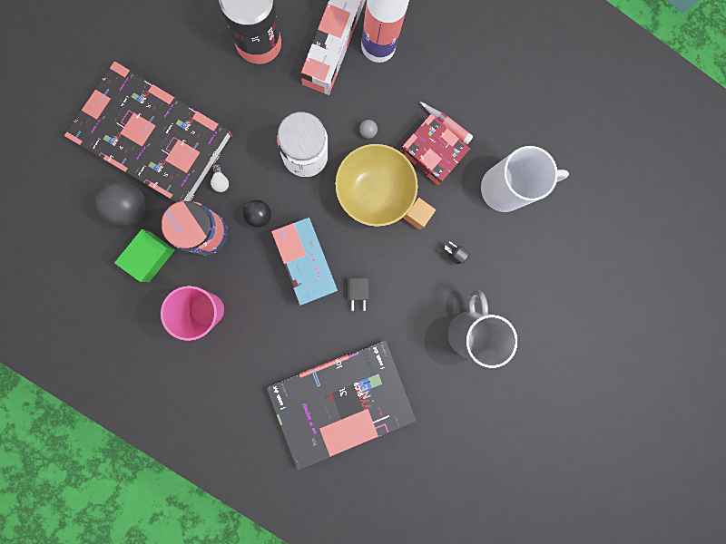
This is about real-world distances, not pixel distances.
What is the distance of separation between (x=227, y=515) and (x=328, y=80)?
4.901ft

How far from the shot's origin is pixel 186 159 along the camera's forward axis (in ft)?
2.10

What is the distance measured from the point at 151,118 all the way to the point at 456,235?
51.7cm

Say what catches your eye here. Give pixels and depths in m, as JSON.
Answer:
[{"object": "box", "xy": [434, 150], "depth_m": 0.669}, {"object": "ball", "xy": [368, 129], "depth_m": 0.661}, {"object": "marker", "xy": [450, 124], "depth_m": 0.684}, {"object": "plug", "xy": [358, 290], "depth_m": 0.660}]

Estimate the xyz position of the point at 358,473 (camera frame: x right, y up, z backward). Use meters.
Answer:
(-0.008, -0.326, -0.668)

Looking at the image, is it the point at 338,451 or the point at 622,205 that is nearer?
the point at 338,451

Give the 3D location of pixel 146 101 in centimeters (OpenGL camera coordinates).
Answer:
(-33.4, 26.4, -63.9)

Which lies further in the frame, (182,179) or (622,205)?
(622,205)

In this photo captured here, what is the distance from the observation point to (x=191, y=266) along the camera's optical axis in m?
0.66

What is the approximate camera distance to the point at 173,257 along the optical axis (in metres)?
0.66

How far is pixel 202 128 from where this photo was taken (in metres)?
0.64

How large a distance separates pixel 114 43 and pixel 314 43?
1.050 feet

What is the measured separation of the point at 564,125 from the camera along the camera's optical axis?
0.72 m

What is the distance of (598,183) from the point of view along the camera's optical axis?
72.0 centimetres

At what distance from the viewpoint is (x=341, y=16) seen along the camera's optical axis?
0.65 meters

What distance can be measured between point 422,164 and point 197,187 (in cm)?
36.2

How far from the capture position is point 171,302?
1.912 ft

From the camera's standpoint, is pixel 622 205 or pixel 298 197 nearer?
pixel 298 197
